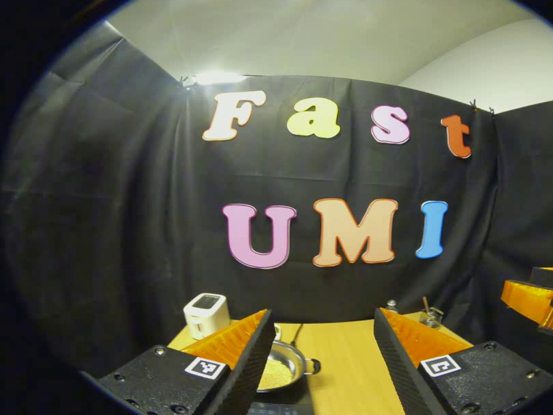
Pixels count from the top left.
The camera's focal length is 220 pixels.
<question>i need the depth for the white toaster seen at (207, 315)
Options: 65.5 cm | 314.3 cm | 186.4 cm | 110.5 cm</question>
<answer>65.5 cm</answer>
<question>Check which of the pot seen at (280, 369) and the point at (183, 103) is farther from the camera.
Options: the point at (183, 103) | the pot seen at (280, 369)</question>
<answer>the point at (183, 103)</answer>
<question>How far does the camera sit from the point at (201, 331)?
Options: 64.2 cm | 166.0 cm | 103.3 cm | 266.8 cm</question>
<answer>64.2 cm</answer>
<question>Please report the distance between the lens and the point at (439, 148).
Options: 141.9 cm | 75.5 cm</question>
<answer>75.5 cm</answer>
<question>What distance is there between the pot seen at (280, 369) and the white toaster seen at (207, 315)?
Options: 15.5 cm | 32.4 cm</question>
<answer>32.4 cm</answer>
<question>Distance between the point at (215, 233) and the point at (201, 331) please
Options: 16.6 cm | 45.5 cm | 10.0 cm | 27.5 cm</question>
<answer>45.5 cm</answer>
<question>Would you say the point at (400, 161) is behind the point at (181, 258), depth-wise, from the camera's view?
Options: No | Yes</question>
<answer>No</answer>
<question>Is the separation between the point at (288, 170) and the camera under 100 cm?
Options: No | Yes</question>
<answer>Yes</answer>
